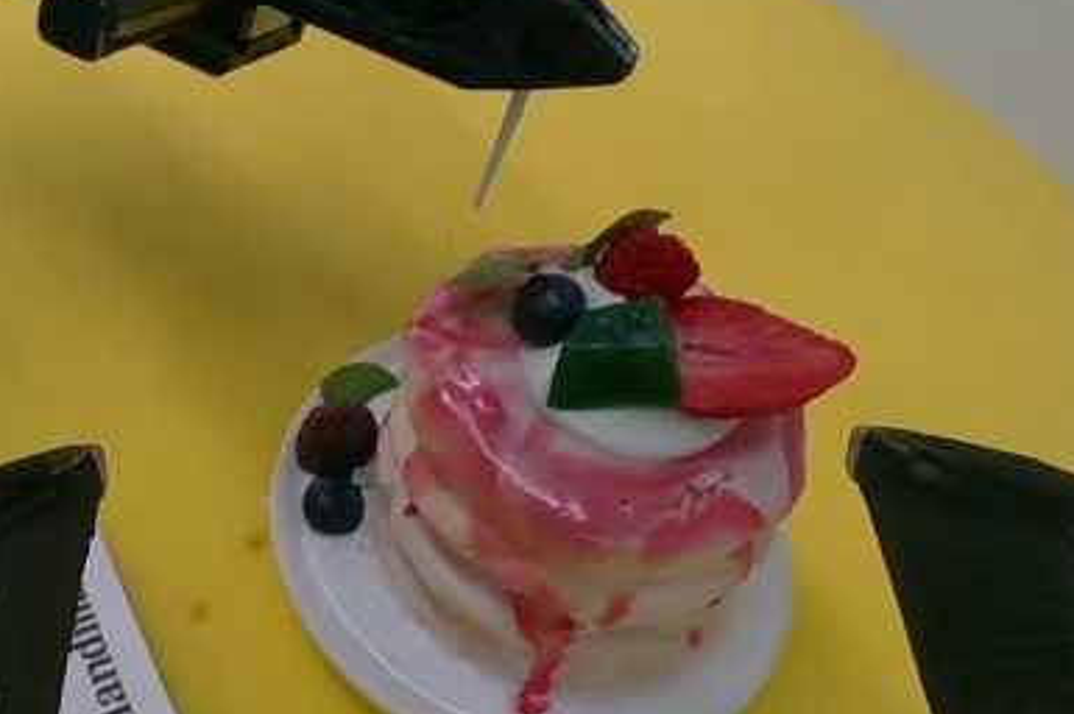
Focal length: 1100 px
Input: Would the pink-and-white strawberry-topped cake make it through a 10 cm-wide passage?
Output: Yep.
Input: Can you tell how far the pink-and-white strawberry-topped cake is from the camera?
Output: The z-distance from the camera to the pink-and-white strawberry-topped cake is 19.6 cm.
